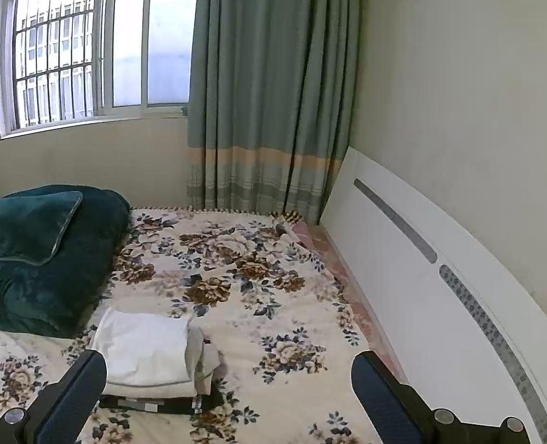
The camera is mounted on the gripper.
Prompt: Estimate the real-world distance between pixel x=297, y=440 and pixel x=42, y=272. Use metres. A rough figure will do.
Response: About 0.82 meters

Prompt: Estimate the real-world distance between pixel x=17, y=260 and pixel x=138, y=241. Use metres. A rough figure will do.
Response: About 0.48 meters

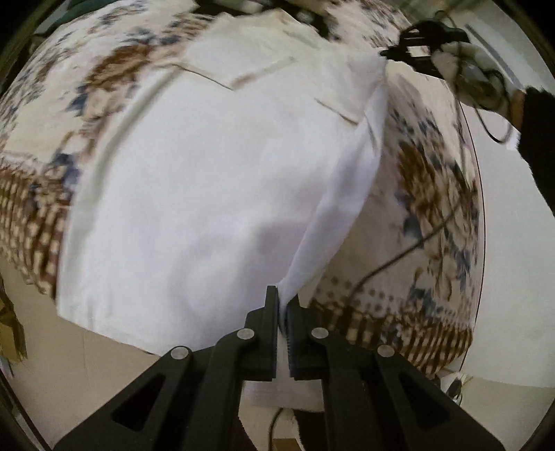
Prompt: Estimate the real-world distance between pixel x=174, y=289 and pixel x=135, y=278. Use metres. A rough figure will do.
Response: About 0.05 meters

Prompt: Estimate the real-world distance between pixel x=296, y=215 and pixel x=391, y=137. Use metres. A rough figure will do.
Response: About 0.23 meters

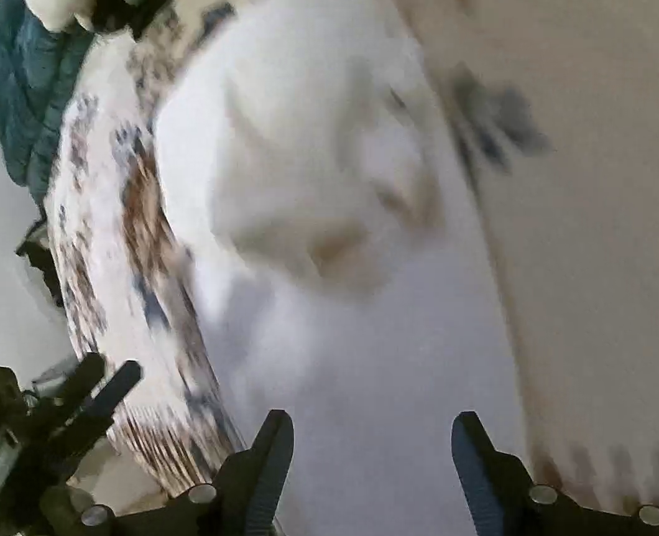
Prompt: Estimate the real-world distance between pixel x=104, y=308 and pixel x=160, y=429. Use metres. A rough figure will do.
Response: About 0.23 meters

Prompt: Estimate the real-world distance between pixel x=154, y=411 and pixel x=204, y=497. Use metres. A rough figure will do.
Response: About 0.45 meters

